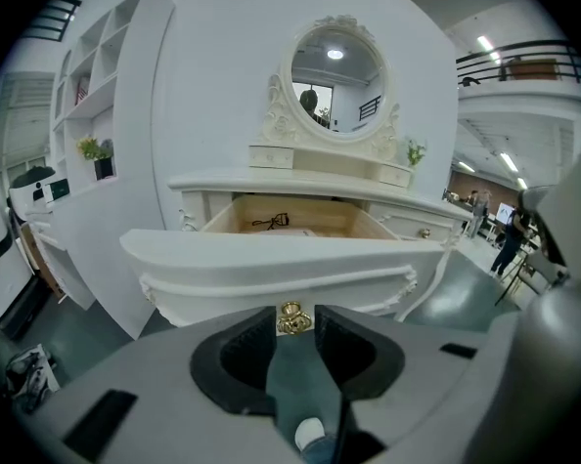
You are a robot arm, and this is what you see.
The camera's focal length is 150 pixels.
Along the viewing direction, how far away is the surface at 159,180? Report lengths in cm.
67.8 cm.
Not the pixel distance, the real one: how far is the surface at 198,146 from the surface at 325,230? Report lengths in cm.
73.9 cm.
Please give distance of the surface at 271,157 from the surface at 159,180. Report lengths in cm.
71.9 cm.
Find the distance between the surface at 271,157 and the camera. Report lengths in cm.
52.3 cm.
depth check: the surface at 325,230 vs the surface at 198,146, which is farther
The surface at 198,146.
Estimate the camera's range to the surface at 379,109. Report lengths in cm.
52.7 cm.
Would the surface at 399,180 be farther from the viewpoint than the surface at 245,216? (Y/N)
Y.
